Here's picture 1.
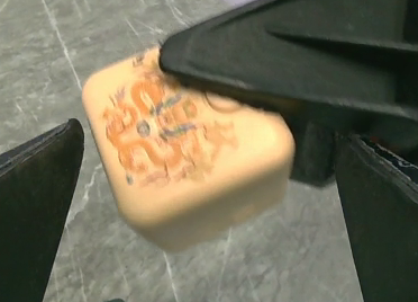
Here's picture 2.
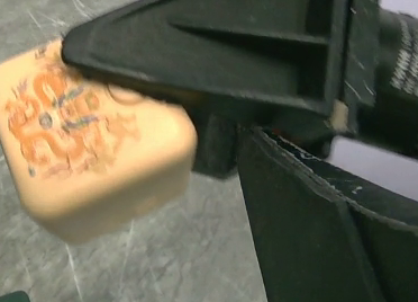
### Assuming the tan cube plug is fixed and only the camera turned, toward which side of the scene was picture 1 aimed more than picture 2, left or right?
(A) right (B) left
(B)

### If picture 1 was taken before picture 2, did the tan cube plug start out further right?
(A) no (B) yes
(B)

